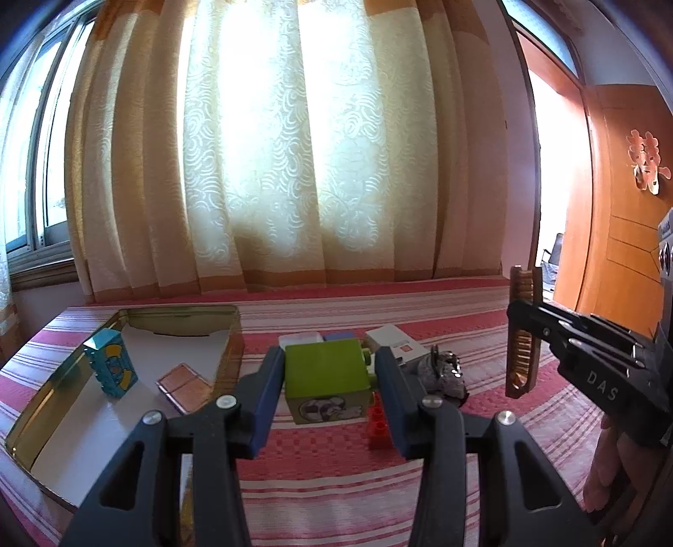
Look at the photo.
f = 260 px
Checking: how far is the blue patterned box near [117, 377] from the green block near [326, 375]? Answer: ~9.3 inches
